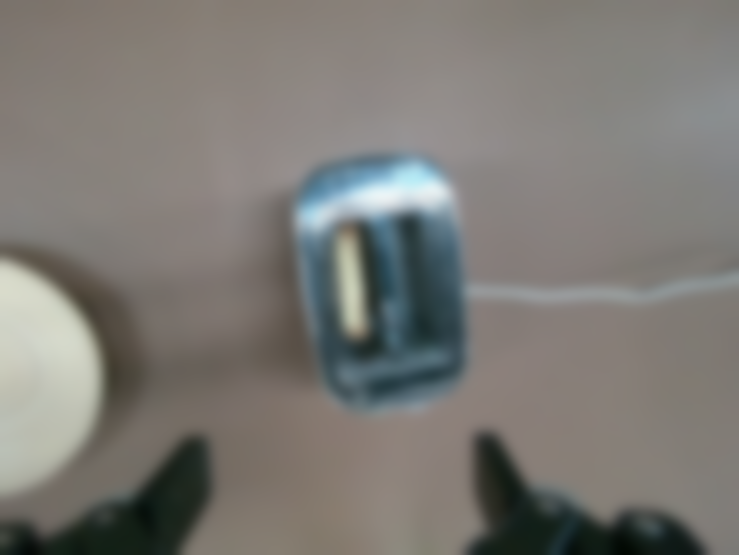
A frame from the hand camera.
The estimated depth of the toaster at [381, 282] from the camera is 425 mm.
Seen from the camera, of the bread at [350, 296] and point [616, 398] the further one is point [616, 398].
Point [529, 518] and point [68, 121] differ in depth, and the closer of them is point [529, 518].
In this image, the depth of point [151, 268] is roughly 566 mm.
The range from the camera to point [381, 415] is 635 mm.
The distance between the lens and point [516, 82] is 592 mm.
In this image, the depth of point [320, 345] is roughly 427 mm.
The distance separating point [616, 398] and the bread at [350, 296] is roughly 498 mm.
